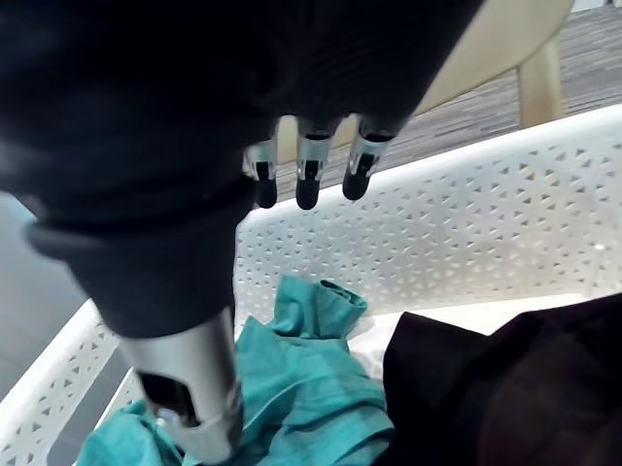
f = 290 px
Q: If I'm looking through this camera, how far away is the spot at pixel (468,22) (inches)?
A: ~2.2 in
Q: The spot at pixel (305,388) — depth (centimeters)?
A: ~20.2 cm
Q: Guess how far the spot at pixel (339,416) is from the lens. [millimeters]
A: ~173 mm
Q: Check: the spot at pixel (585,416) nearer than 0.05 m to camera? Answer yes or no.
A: no
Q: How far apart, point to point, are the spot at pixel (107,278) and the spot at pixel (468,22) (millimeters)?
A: ~82 mm
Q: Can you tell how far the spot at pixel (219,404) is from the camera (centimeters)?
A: ~7.0 cm
